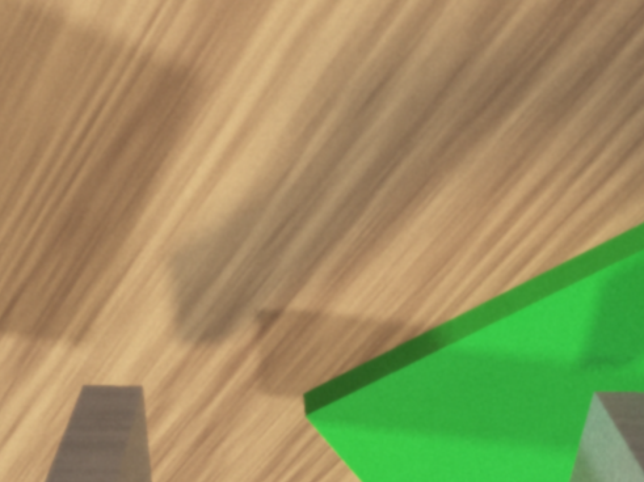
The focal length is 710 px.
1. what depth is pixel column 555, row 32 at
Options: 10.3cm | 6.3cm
10.3cm
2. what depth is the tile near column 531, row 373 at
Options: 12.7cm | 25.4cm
12.7cm
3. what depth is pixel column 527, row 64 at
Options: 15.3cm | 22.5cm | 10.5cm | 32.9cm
10.5cm
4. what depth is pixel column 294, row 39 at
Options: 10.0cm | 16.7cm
10.0cm
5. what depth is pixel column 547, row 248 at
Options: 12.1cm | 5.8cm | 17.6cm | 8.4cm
12.1cm
